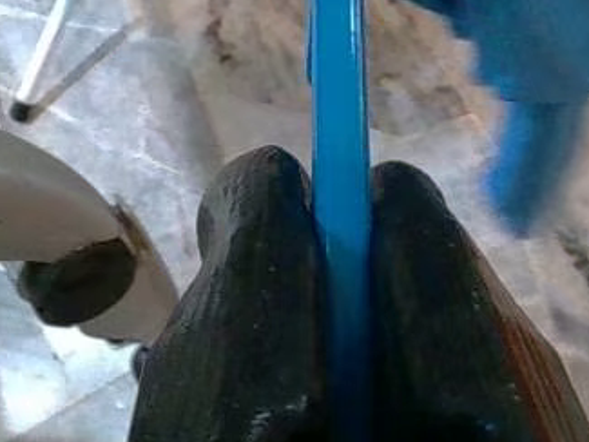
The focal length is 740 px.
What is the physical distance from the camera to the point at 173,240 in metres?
0.852

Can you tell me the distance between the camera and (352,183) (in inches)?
3.19

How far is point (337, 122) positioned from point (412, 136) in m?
0.760

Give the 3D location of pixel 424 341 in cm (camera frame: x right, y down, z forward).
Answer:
(1.1, 1.0, 6.4)

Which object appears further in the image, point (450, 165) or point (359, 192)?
point (450, 165)

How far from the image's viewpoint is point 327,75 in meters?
0.091

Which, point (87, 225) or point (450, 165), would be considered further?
point (450, 165)

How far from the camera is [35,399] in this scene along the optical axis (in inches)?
32.54

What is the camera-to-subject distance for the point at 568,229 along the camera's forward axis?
75.8 centimetres

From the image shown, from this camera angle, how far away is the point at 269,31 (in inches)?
36.50

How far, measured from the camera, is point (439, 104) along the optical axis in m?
0.837

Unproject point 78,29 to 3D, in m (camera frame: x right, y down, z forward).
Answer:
(-0.304, -0.270, 1.008)

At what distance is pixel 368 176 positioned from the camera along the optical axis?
82 mm

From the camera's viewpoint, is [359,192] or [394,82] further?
[394,82]

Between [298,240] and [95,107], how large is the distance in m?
0.929

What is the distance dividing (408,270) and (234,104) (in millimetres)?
845

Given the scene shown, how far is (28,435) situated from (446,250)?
2.751 ft
